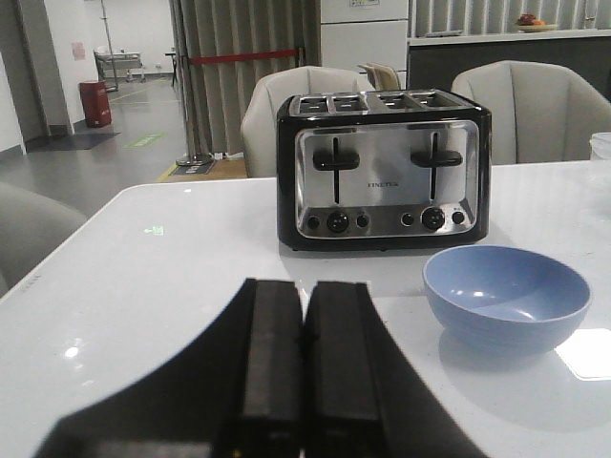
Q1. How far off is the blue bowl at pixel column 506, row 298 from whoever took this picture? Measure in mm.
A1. 459 mm

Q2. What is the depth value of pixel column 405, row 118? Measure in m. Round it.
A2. 0.54 m

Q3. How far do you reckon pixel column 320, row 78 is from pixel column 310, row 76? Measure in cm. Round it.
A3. 4 cm

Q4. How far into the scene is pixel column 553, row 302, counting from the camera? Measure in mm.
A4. 426 mm

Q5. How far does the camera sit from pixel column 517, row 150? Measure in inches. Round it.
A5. 60 in

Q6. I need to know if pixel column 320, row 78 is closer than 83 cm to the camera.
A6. no

